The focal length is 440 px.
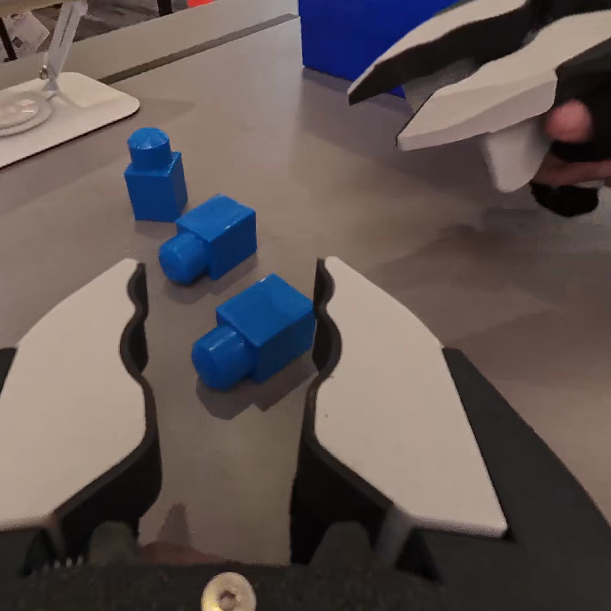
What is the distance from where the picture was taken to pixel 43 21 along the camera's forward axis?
3124 millimetres

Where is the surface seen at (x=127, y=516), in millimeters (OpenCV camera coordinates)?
(-30, 35, 70)

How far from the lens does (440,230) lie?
1.004ft

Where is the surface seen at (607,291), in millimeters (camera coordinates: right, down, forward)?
(162, -8, 275)

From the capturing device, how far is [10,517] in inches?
2.21

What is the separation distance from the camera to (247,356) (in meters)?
0.20

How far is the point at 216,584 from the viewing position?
0.166 ft

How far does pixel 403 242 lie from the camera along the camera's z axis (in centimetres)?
29.6

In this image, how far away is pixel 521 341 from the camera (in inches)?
9.69

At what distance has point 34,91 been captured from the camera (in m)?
0.43

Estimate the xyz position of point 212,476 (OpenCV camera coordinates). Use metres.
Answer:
(-0.040, 0.071, 0.183)

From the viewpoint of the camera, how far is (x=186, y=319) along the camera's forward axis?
240 mm

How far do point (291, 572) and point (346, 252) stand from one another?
24.4cm

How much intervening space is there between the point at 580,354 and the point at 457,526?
8.25 inches

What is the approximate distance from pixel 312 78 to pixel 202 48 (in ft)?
0.58
